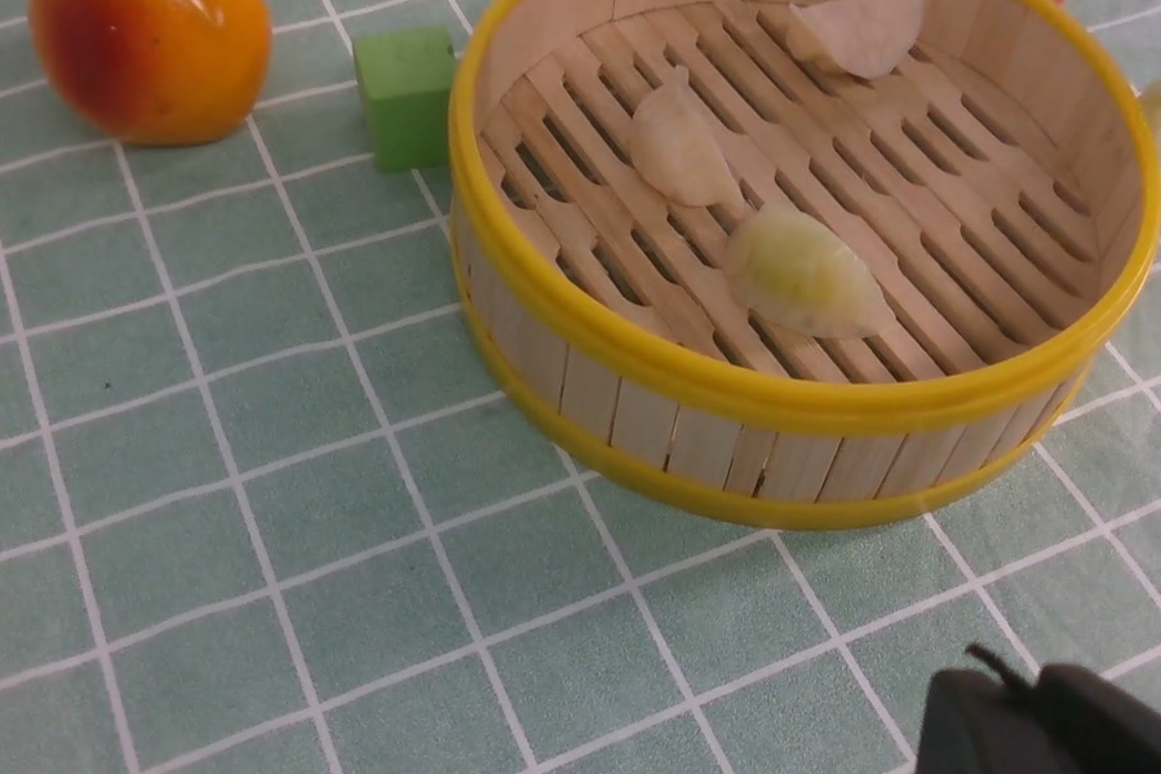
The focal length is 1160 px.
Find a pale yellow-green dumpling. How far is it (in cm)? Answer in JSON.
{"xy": [798, 278], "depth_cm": 35.6}
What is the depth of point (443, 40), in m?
0.422
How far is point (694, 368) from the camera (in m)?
0.310
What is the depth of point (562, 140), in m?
0.417
